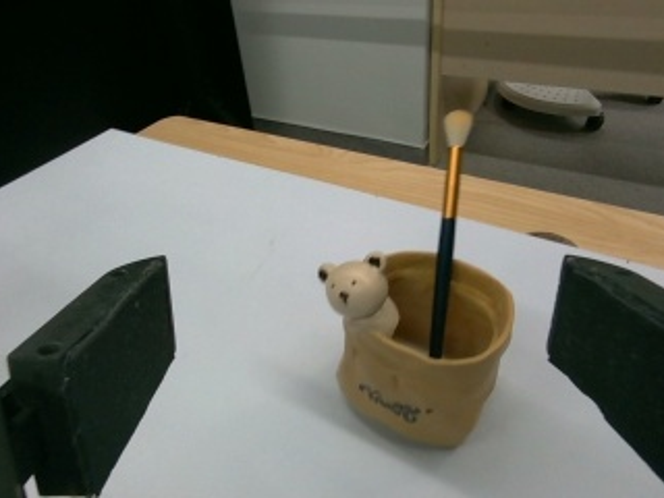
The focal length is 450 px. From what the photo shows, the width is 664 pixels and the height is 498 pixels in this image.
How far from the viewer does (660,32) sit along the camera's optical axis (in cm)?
107.6

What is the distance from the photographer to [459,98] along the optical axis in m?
1.640

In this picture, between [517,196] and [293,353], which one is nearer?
[293,353]

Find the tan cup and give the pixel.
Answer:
(422, 341)

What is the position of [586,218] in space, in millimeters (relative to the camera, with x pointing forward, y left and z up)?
(389, -217, 26)

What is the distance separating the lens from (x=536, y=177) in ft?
4.857

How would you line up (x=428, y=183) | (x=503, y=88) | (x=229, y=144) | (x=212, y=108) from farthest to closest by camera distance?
(x=503, y=88), (x=212, y=108), (x=229, y=144), (x=428, y=183)

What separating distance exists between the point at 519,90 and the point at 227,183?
63.17 inches

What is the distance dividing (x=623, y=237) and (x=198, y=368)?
0.341 m

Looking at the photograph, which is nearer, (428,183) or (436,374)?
(436,374)

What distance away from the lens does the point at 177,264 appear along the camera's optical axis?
1.209 feet

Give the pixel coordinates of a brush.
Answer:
(447, 237)

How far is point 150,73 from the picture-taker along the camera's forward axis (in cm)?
149.0

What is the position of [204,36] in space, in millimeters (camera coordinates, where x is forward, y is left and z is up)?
(1544, 442, 737)

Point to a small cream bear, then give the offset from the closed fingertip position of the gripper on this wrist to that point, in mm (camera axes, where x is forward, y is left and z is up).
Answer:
[360, 291], offset (77, -6, -11)

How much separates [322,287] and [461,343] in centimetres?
11.8

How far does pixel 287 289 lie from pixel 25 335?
0.195 metres

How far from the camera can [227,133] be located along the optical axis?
59.6 centimetres

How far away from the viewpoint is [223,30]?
160.1 centimetres

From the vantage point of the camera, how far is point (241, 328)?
309 millimetres
